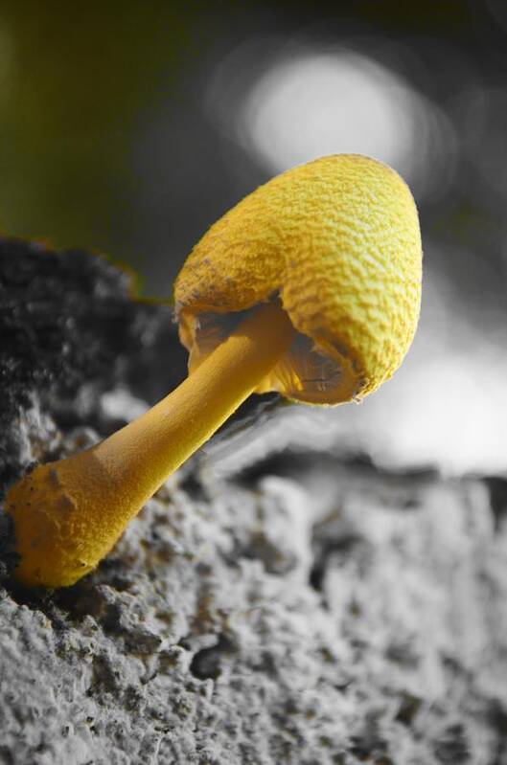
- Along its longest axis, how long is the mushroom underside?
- About 19 mm
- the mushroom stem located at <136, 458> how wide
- About 7 mm
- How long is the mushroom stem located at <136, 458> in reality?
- About 36 mm
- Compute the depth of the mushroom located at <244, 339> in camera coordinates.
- About 99 mm
